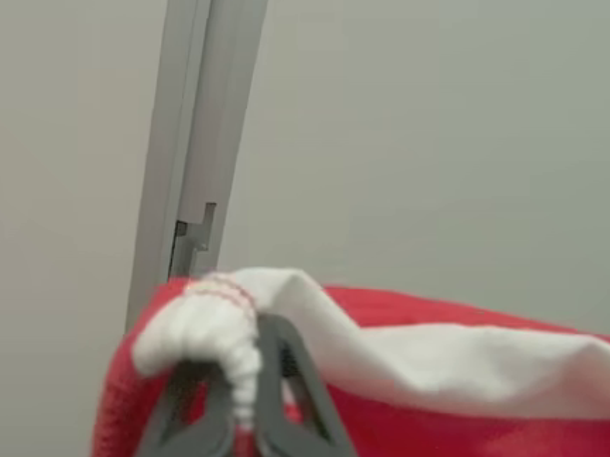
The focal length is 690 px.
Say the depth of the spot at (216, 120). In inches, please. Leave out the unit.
18
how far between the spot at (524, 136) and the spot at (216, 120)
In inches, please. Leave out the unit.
13
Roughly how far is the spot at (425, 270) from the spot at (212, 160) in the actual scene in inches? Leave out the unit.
10
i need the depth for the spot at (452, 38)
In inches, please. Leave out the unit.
22
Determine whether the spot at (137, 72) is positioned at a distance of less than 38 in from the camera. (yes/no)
yes
